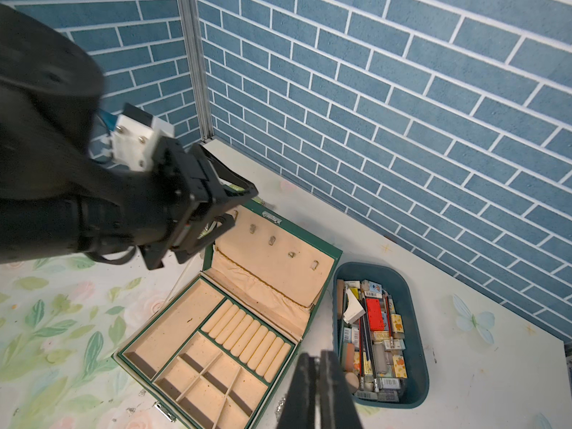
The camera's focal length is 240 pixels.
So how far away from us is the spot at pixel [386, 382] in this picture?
approximately 0.408 m
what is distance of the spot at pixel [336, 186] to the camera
approximately 0.714 m
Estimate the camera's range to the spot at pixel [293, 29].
approximately 0.556 m
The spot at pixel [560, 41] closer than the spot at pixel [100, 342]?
yes
